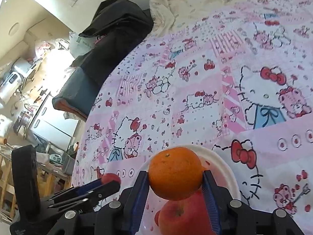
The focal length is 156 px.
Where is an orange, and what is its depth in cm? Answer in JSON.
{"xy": [176, 172], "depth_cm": 10.5}
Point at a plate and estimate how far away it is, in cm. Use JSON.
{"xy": [227, 172], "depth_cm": 19.9}
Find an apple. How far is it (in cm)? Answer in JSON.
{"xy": [184, 222], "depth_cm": 15.0}
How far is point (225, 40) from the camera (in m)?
0.338
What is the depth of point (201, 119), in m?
0.277
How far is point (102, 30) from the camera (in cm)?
83.0
